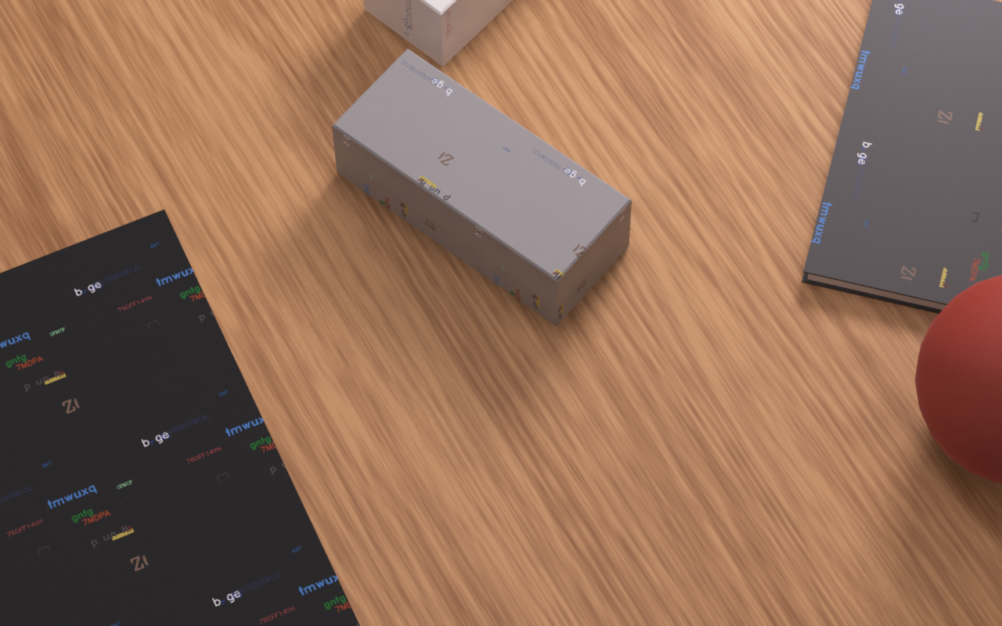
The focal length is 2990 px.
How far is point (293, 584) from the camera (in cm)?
110.8
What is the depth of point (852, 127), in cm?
122.4
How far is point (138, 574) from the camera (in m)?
1.111
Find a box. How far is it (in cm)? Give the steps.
Pixel: (482, 186)
Opposite edges: (358, 98), (605, 271)
Apparent size = √((605 − 358)² + (271 − 98)²) = 302 px
True size ≈ 12.1 cm
Distance from the camera = focal length × true size / apparent size = 2990 × 12.1 / 302 = 119.8 cm
